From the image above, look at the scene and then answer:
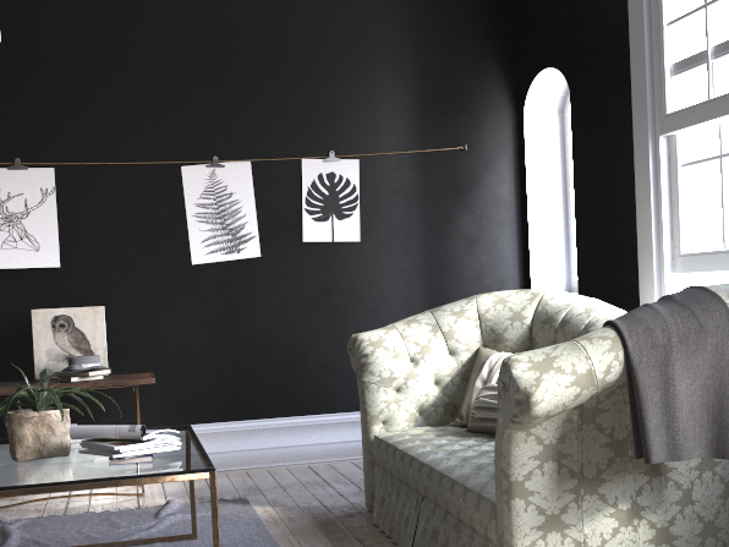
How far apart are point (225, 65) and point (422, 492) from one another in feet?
12.6

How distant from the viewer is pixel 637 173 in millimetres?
5815

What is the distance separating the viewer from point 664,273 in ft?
18.4

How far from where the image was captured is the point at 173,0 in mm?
7386

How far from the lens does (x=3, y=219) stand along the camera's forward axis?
7.11 meters

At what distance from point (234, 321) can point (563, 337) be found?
272cm

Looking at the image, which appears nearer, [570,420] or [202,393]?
[570,420]

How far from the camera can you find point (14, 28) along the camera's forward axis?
7.16 m

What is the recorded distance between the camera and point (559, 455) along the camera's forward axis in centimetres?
353

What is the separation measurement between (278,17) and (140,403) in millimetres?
2769

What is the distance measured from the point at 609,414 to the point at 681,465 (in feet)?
1.13

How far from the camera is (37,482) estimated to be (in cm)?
376

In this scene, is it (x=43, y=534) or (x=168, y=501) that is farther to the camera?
(x=168, y=501)

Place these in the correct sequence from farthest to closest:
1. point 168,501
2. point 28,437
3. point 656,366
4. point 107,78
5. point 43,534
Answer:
1. point 107,78
2. point 168,501
3. point 43,534
4. point 28,437
5. point 656,366

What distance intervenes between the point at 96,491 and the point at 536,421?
420cm

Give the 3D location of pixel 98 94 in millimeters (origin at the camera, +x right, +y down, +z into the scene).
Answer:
(-1734, -1160, 7265)

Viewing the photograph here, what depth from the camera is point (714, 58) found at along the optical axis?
513 cm

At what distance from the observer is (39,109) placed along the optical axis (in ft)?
23.6

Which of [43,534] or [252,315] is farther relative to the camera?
[252,315]

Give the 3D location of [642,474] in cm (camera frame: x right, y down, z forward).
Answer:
(94, 68, 360)

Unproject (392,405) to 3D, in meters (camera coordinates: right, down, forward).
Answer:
(0.15, 0.70, 5.69)

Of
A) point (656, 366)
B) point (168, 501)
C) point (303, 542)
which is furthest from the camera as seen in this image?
point (168, 501)

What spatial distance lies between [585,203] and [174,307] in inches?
110
